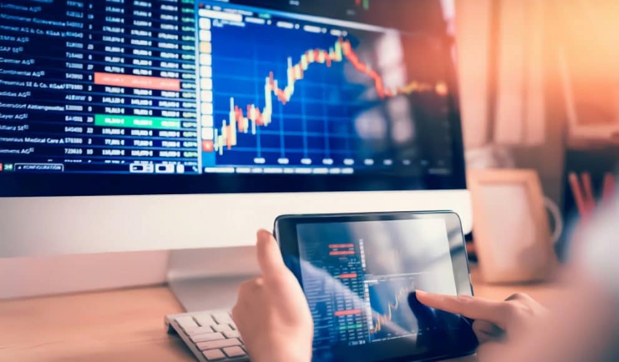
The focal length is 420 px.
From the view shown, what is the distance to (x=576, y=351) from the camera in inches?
13.7

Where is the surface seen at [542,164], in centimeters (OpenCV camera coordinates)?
(62, -4, 113)

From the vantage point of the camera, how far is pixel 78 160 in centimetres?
50

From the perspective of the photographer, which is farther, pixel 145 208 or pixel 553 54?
pixel 553 54

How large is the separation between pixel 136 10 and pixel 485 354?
0.57 metres

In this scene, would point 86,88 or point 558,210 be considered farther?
point 558,210

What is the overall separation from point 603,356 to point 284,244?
0.92 feet

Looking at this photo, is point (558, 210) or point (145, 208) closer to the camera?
point (145, 208)

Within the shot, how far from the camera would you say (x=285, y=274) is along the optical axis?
388 mm

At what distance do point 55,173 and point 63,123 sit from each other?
0.06 m

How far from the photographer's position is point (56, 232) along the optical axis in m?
0.48

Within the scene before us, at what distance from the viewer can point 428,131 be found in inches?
28.9

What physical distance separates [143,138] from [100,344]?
0.24 metres

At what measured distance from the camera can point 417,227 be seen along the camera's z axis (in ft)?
1.67

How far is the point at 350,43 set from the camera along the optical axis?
2.23 feet

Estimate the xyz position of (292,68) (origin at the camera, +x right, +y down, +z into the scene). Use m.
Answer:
(-0.02, -0.17, 0.63)

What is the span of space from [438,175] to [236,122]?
36 cm

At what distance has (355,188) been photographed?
65cm

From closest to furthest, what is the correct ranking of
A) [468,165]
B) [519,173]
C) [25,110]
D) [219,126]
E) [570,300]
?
[570,300] < [25,110] < [219,126] < [519,173] < [468,165]

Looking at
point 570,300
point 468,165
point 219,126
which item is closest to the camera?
point 570,300

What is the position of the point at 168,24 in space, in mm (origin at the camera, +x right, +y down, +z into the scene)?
(-183, -203, 552)

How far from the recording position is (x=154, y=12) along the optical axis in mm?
545

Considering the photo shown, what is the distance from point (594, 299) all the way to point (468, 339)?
0.48 ft
